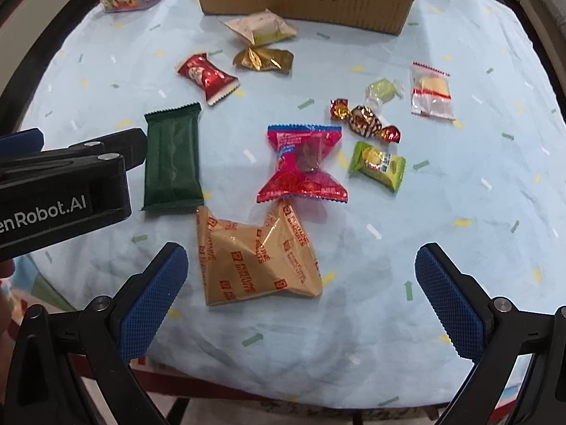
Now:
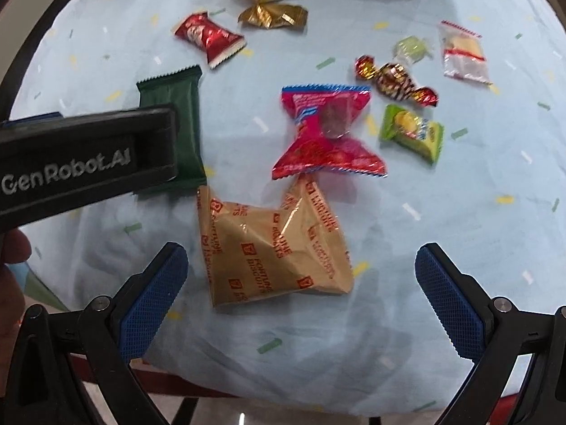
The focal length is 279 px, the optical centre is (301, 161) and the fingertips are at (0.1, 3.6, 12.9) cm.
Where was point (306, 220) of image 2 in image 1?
[283, 235]
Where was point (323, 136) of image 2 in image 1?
[298, 169]
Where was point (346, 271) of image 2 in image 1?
[315, 278]
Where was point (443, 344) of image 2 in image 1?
[403, 345]
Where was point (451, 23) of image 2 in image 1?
[421, 64]
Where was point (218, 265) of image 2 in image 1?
[212, 270]
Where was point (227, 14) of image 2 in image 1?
[224, 55]
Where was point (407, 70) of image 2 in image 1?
[375, 111]
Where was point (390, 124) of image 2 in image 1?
[358, 158]
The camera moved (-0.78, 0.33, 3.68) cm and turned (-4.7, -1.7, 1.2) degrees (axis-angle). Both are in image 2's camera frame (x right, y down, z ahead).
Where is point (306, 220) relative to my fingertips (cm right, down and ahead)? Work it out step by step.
Match in image 1: (283, 235)
Lens distortion: too large to triangulate
Depth ≈ 13.1 cm
Right of the camera = (x - centre x) * depth / focal length = (306 - 301) * 13.1 / 279 = 0.2 cm
Down from the camera = (y - centre y) * depth / focal length = (220 - 161) * 13.1 / 279 = 2.8 cm
Offset = (right, down, depth) - fingertips = (0.2, 2.8, 13.1) - (0.1, 3.6, 12.9) = (0.1, -0.8, 0.2) cm
Between the fingers? yes
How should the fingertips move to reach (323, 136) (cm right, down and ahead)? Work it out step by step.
Match in image 1: (298, 169)
Lens distortion: small
Corrected for the turn = (298, 169) rotated by (4.7, 1.7, -1.2) degrees = (306, 146)
Parallax in x = 306 - 323 = -17 px
Pixels from centre = 306 - 301 = 5 px
Depth = (focal length * move right - pixels from centre * move ahead) / parallax = (279 * (-0.78) - 5 * 3.68) / (-17) = (-217.62 - 18.4) / (-17) = -236.02 / (-17) = 13.9 cm
Right of the camera = (x - centre x) * depth / focal length = (323 - 301) * 13.9 / 279 = 1.1 cm
Down from the camera = (y - centre y) * depth / focal length = (136 - 161) * 13.9 / 279 = -1.2 cm
Offset = (right, down, depth) - fingertips = (1.1, -1.2, 13.9) - (0.1, 3.6, 12.9) = (1.0, -4.8, 1.0) cm
Between the fingers? no
